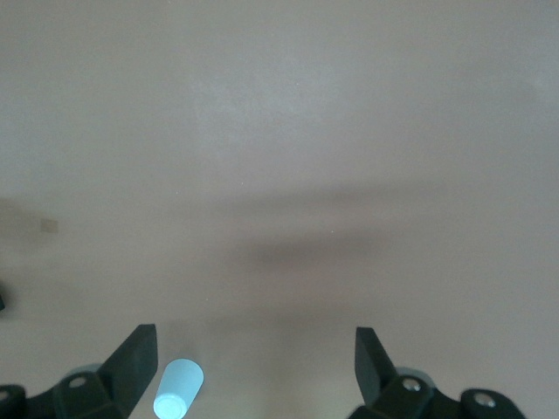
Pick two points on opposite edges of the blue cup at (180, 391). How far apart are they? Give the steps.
Physical size ~ 6.7 cm
Edge pixels: (160, 384), (195, 396)
Size in pixels = sqrt((195 - 160)**2 + (396 - 384)**2) = 37 px
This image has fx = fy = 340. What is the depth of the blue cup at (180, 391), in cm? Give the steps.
Distance = focal length * physical size / size in pixels = 340 * 6.7 / 37 = 61.6 cm
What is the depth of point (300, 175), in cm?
56.4
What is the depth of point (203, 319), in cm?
62.1
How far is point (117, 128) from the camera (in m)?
0.551
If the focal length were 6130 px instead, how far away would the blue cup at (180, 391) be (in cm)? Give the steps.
Distance = focal length * physical size / size in pixels = 6130 * 6.7 / 37 = 1110.0 cm
